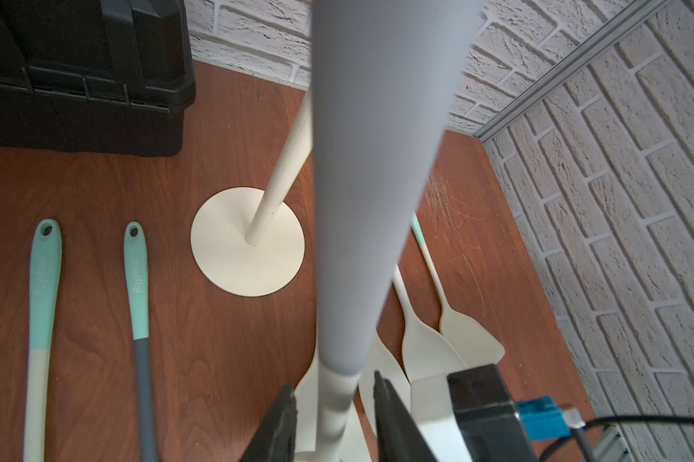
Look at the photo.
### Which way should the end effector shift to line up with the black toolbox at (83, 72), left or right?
Left, I think.

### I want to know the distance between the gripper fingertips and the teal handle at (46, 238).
It measures 12 in.

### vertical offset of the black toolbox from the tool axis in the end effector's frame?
Target offset 4 in up.

